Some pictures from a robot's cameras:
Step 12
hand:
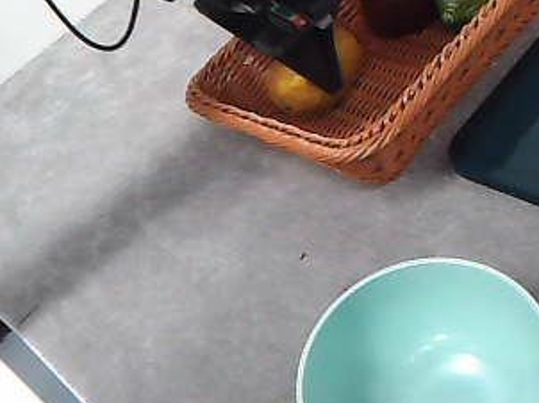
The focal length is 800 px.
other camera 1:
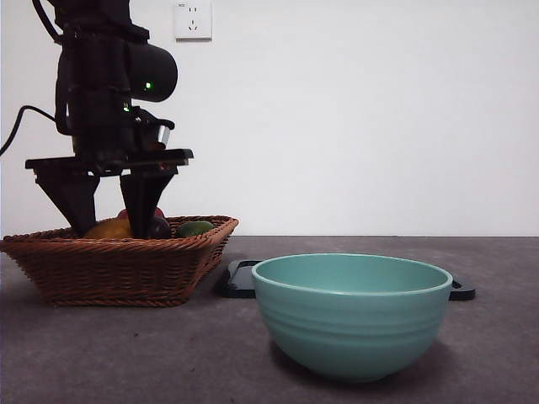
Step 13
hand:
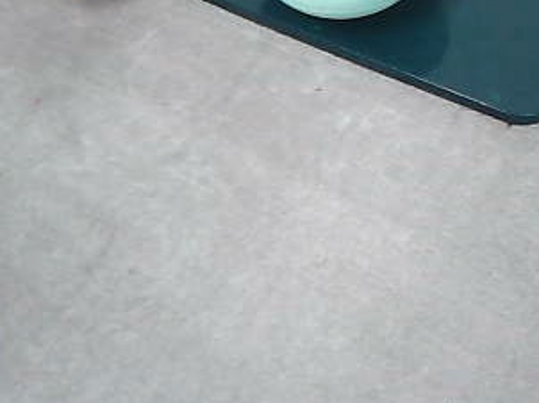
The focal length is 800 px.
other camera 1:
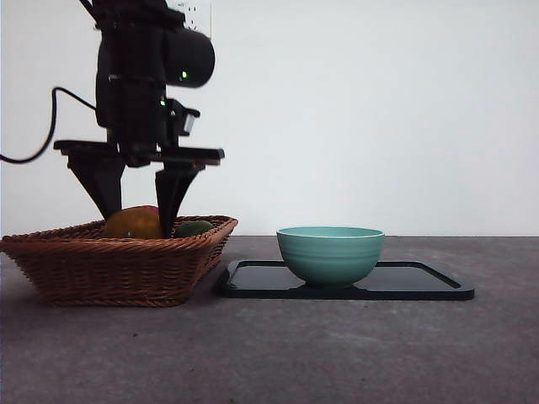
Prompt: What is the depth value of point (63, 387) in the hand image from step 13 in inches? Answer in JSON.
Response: {"result_in": 15.3}

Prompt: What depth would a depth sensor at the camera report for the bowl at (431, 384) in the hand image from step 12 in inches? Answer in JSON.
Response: {"result_in": 16.2}

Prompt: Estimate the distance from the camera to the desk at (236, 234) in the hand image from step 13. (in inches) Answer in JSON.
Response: {"result_in": 16.1}

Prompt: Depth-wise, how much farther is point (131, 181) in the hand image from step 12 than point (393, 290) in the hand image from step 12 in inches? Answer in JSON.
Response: {"result_in": 9.3}

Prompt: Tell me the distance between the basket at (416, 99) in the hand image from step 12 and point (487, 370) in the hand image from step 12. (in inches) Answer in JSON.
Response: {"result_in": 6.6}

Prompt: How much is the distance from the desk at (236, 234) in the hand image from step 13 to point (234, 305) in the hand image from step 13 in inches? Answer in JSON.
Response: {"result_in": 1.4}

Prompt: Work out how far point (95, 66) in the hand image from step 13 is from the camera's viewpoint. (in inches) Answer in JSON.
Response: {"result_in": 18.4}

